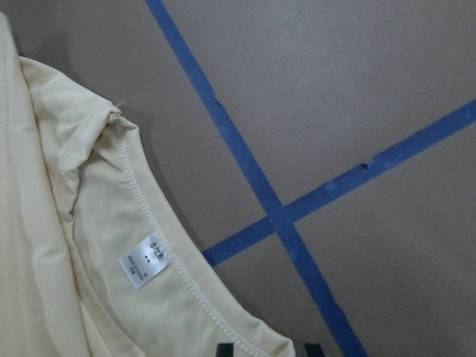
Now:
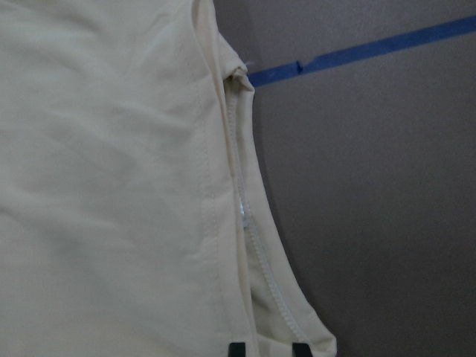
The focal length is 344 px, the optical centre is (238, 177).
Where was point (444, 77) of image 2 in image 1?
out of view
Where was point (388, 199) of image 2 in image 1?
out of view
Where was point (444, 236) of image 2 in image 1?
out of view
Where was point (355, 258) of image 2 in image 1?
out of view
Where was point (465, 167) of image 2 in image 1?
out of view
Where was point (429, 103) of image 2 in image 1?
out of view
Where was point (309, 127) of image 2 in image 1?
out of view
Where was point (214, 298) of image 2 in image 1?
out of view
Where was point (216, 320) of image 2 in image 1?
out of view
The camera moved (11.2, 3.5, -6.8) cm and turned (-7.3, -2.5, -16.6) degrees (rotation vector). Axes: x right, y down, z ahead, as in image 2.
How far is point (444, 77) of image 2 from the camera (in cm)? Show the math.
In image 1: out of view, so can't triangulate
Depth by eye ~ 21.1 cm
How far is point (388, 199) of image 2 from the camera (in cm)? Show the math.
In image 1: out of view, so can't triangulate
Depth by eye ~ 20.4 cm
